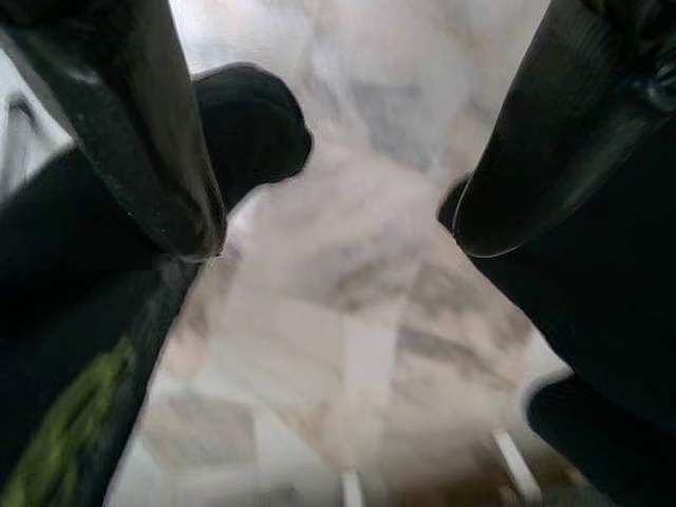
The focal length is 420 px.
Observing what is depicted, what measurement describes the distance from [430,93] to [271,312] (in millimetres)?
472

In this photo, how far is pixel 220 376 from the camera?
0.852 metres

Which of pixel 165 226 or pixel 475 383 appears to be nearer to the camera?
pixel 165 226

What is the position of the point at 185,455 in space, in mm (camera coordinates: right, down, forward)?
(-337, 432, 931)

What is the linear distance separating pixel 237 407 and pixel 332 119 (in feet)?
2.011

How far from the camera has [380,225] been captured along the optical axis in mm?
752

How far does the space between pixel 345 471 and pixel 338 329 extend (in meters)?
0.419

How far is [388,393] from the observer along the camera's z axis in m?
0.929

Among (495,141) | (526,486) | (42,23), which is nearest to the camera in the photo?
(42,23)

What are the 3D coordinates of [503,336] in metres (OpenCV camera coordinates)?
(0.351, 0.162, 0.898)

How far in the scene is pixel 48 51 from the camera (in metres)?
0.061

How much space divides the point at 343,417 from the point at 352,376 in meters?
0.116

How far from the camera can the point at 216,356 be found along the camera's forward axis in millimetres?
832

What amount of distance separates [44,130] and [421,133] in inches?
21.43

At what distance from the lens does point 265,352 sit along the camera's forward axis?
0.843m

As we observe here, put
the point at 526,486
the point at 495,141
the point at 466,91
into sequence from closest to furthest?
the point at 495,141
the point at 466,91
the point at 526,486

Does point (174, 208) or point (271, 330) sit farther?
point (271, 330)

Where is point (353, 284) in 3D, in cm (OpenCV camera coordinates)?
(2.9, 4.6, 80.4)

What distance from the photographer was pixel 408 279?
81.1 centimetres

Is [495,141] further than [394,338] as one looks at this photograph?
No

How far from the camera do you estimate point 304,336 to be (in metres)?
0.840

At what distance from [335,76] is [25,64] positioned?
0.606 metres

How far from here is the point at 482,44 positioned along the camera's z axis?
24.53 inches
